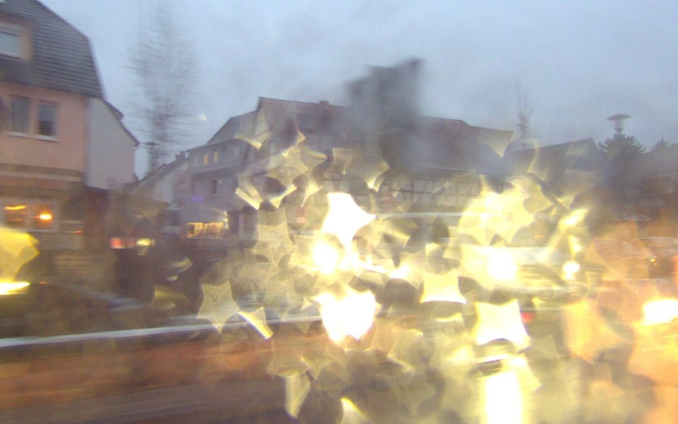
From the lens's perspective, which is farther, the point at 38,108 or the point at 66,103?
the point at 38,108

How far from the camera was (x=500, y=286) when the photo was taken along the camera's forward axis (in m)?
10.0

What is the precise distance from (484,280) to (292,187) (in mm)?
26054

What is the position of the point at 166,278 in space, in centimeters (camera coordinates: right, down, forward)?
(-225, 84, 707)

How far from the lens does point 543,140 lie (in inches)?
883

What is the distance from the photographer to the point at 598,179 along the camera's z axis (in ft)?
158

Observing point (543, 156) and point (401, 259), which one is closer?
point (401, 259)

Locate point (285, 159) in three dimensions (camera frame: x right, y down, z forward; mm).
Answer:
(-3379, -3122, 35038)

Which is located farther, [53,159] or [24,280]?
[53,159]

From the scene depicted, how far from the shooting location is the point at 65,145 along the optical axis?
2020 centimetres

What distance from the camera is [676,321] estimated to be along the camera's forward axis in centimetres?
735

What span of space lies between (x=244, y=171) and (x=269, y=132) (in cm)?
560

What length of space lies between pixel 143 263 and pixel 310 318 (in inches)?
82.5

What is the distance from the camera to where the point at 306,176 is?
36.3 meters

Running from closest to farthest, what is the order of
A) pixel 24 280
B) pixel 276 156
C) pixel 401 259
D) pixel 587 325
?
pixel 24 280 < pixel 587 325 < pixel 401 259 < pixel 276 156

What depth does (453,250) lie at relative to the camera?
35.8 ft

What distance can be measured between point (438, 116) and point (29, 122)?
32.8 meters

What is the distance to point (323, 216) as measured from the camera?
36.3 m

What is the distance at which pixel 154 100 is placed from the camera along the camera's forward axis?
411 inches

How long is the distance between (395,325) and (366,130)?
3571 mm

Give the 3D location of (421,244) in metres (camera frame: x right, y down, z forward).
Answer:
(1.69, 0.66, 12.06)

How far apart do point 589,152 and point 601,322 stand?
135 ft

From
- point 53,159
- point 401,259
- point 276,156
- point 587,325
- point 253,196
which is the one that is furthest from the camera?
point 253,196
